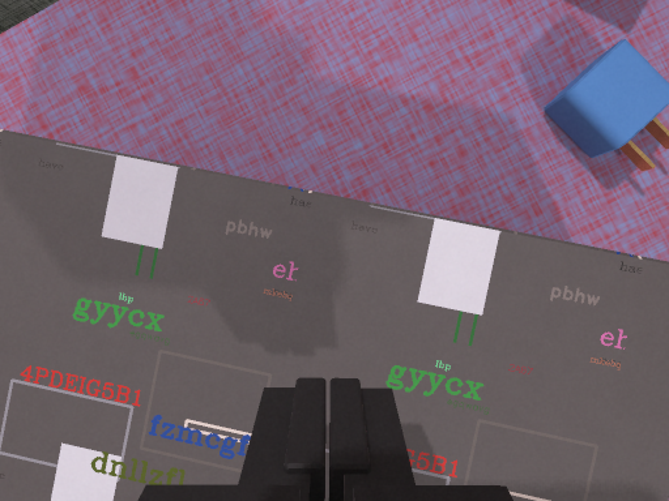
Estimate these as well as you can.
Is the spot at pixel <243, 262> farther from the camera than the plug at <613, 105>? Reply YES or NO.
NO.
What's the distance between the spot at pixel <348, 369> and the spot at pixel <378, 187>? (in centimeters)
9.1
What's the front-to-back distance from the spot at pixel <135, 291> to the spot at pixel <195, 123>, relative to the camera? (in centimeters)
6.7
